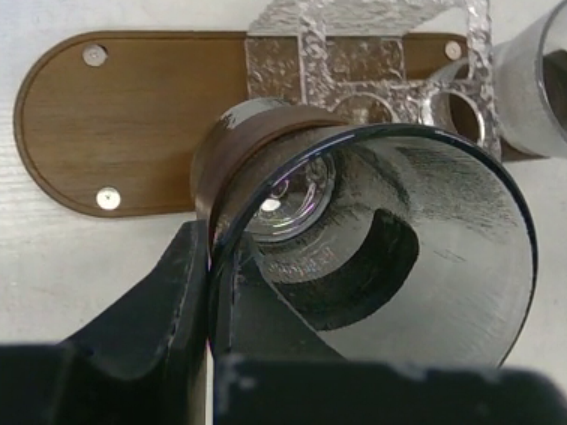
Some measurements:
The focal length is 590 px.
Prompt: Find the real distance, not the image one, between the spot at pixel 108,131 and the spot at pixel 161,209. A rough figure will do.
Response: About 50 mm.

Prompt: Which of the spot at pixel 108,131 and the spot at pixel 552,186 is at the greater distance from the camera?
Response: The spot at pixel 552,186.

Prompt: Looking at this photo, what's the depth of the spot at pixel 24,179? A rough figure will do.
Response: About 316 mm.

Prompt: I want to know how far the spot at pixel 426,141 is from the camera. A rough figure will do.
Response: About 140 mm.

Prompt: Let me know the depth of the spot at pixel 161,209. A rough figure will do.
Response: About 316 mm.

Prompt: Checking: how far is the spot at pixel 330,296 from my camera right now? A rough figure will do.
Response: About 193 mm.

